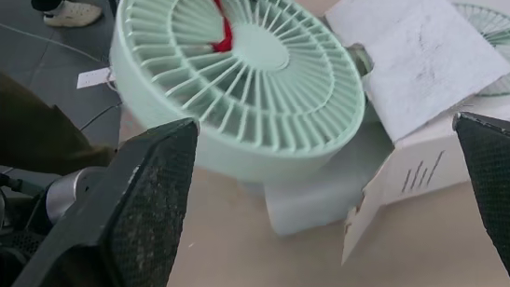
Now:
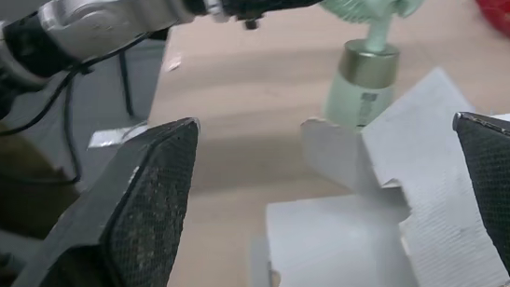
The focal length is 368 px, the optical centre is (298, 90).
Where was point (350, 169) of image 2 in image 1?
hidden
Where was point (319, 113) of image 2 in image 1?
hidden
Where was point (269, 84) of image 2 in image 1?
out of view
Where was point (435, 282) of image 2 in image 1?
[385, 114]
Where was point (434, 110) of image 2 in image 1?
out of view
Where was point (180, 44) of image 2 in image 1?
out of view
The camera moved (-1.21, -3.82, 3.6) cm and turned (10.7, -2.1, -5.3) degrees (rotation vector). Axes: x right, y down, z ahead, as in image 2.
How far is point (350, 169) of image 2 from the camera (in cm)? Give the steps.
In image 1: hidden, so can't triangulate
Estimated depth ≈ 33.3 cm
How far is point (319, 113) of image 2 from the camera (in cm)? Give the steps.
In image 1: hidden, so can't triangulate
Estimated depth ≈ 43.2 cm
